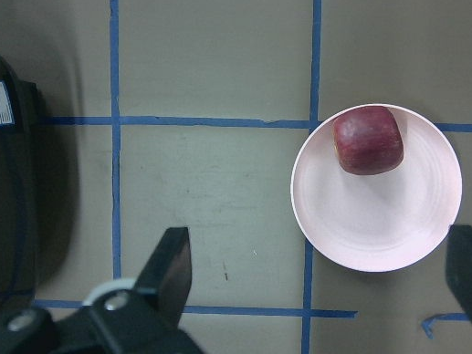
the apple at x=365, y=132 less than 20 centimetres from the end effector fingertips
no
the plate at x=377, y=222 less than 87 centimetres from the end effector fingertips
yes
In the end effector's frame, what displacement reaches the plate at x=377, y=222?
right by 9.1 centimetres; down by 14.2 centimetres; forward by 34.2 centimetres
